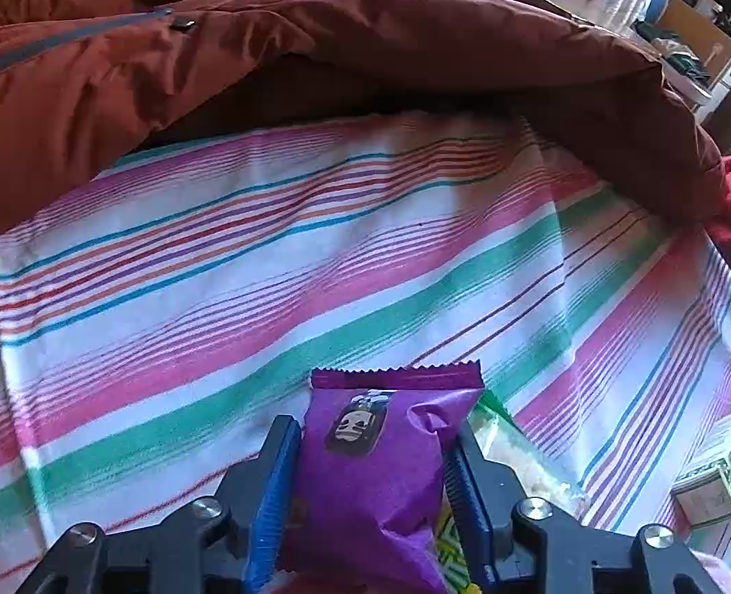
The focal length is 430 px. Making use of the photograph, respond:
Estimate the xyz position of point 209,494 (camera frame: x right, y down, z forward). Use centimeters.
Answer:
(-4.3, 5.4, 10.4)

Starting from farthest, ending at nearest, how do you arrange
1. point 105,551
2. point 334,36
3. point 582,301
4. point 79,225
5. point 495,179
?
point 495,179
point 582,301
point 334,36
point 79,225
point 105,551

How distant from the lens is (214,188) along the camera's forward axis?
0.167 metres

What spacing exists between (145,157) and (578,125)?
10.12 inches

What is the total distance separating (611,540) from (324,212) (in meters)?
0.151

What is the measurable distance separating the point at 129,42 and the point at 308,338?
0.462 feet

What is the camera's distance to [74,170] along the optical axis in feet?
0.444

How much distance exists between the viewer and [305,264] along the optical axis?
0.514 ft

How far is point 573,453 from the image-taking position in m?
0.142

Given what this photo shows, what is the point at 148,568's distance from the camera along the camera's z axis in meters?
0.059

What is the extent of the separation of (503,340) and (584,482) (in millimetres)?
65

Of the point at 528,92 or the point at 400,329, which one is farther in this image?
the point at 528,92

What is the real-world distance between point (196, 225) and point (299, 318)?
56 mm

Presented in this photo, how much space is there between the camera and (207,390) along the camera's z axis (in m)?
0.121

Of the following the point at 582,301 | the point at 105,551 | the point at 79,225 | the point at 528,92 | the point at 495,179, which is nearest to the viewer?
the point at 105,551

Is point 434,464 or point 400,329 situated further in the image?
point 400,329

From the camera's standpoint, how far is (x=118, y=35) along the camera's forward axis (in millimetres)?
129

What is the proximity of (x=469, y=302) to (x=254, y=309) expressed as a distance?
0.272 feet

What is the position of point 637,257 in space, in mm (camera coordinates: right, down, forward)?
(169, -26, 228)

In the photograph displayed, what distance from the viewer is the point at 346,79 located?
0.195m

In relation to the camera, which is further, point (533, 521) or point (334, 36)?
point (334, 36)

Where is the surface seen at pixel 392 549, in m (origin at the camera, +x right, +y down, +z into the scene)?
(0.006, 0.054, 0.080)

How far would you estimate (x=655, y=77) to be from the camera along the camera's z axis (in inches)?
7.63
